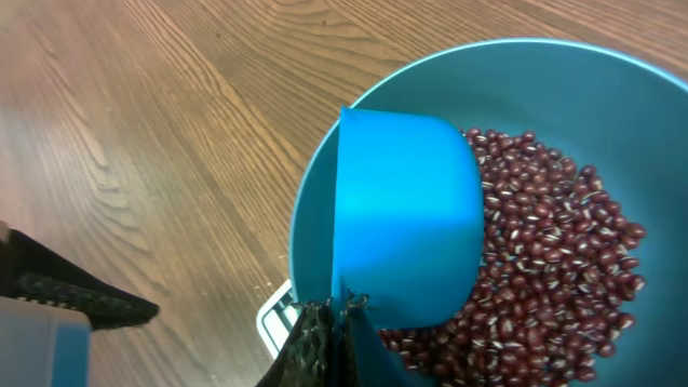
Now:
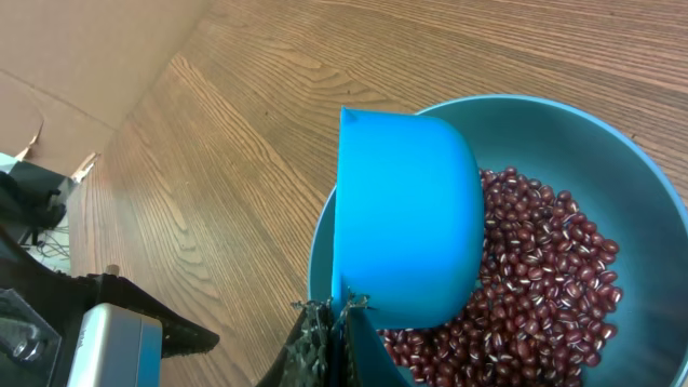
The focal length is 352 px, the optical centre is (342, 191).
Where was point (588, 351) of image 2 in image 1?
[602, 341]
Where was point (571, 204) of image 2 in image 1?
[595, 181]
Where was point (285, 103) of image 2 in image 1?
[243, 25]
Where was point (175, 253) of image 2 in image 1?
[91, 193]
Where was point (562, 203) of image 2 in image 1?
[584, 179]
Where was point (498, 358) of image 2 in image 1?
[504, 345]
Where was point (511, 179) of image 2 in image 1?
[529, 146]
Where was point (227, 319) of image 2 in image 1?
[159, 276]
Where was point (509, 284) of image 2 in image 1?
[519, 264]
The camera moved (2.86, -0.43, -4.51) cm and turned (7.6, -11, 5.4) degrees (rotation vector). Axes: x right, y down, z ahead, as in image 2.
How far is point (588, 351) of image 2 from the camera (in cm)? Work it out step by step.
Same point in image 1: (602, 341)
Lens distortion: small
Corrected for the turn = (602, 341) rotated by (-7.6, 11, -5.4) degrees = (773, 401)
Disparity in x = 773 − 588 = 185 px
Pixels from centre = 773 − 342 = 431 px
Depth = (focal length × move right − pixels from centre × move ahead) ÷ disparity = (352 × 2.86 − 431 × (-4.51)) ÷ 185 = (1006.72 − (-1943.81)) ÷ 185 = 2950.53 ÷ 185 = 15.9 cm
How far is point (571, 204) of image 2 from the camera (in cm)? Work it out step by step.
Same point in image 1: (595, 181)
Lens distortion: small
Corrected for the turn = (595, 181) rotated by (-7.6, 11, -5.4) degrees = (715, 199)
Disparity in x = 715 − 571 = 144 px
Pixels from centre = 715 − 342 = 373 px
Depth = (focal length × move right − pixels from centre × move ahead) ÷ disparity = (352 × 2.86 − 373 × (-4.51)) ÷ 144 = (1006.72 − (-1682.23)) ÷ 144 = 2688.95 ÷ 144 = 18.7 cm
